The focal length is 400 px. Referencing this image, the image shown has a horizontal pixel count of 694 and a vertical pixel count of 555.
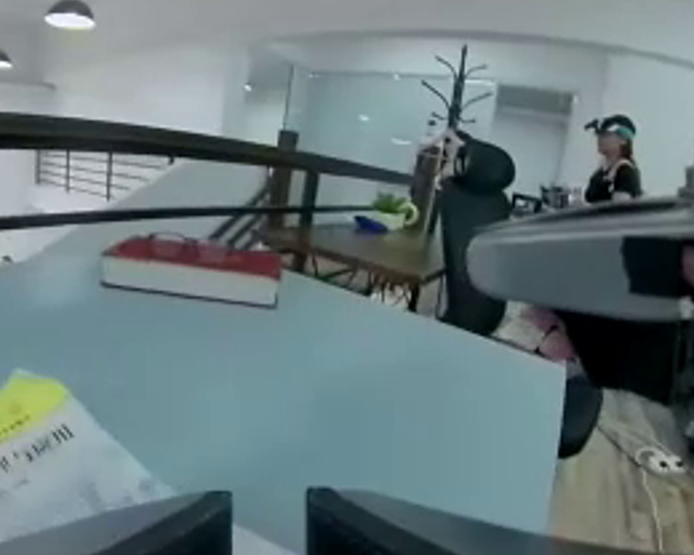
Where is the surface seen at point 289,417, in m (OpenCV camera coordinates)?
(-0.049, 0.124, 0.339)

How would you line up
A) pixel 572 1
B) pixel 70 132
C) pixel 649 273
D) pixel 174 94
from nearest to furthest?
pixel 649 273
pixel 70 132
pixel 572 1
pixel 174 94

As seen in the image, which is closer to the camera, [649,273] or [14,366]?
[649,273]

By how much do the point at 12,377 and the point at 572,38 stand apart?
3.740 metres

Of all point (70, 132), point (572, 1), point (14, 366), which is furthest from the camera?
point (572, 1)

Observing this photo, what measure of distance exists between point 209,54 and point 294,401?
5.101 meters

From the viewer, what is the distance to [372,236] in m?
1.678

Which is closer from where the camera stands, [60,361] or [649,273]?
[649,273]

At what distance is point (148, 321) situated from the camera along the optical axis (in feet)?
1.504

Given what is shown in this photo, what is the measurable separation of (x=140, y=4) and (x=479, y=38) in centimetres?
448.2

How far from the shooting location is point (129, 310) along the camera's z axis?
478 millimetres

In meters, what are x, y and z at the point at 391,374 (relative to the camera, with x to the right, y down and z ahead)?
(0.052, 0.112, 0.458)

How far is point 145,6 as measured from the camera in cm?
449.1

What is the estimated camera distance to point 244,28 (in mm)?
4065

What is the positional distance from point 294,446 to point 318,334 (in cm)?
23.6

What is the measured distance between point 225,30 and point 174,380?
16.376ft

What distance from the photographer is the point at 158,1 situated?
14.453 ft

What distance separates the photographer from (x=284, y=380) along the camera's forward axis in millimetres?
400

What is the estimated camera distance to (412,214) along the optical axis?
6.756 feet

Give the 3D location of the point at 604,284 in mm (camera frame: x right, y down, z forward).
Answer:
(87, 1, 128)

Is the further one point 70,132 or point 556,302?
point 70,132

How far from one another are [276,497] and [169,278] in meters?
0.402

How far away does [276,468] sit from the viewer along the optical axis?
0.895 feet
